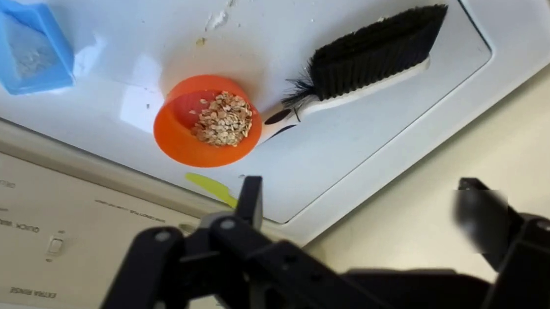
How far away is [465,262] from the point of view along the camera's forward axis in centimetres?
56.5

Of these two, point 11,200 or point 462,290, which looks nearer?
point 462,290

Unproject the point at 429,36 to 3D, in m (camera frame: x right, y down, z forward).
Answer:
(0.176, -0.134, 0.402)

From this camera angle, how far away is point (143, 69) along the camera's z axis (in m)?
0.40

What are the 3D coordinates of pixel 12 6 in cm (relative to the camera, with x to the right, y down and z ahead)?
(-23.3, -13.2, 32.9)

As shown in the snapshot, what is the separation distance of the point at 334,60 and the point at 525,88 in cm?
38.4

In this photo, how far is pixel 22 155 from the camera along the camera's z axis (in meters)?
0.45

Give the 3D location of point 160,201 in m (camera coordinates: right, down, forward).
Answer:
(-0.171, 0.070, 0.550)

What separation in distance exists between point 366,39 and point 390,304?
0.37 meters

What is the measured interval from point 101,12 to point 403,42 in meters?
0.31

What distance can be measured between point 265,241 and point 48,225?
1.375ft

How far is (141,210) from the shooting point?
0.51 m

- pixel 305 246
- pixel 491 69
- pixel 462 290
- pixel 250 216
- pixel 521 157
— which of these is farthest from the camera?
pixel 305 246

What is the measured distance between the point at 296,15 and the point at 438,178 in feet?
1.39

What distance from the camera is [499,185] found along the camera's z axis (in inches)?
22.71

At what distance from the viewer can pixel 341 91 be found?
43.8cm

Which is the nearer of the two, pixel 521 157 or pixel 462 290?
pixel 462 290

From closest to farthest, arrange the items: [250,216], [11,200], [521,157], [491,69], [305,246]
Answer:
[250,216] → [11,200] → [491,69] → [521,157] → [305,246]

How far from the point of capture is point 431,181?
0.66 m

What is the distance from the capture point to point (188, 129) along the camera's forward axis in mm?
460

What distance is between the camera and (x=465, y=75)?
1.667ft

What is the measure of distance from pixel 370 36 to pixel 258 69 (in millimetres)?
134

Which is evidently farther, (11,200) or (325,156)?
(325,156)
